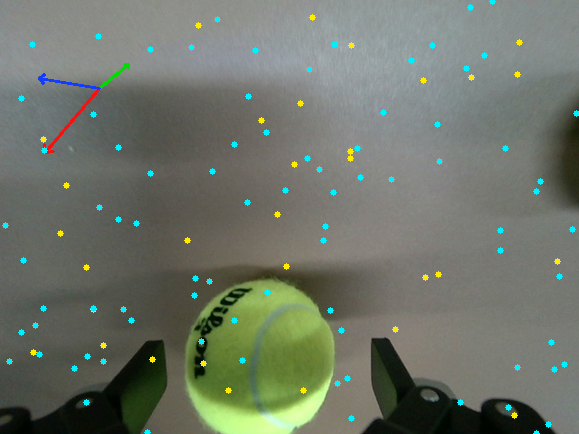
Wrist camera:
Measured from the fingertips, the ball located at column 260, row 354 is 29 mm away.
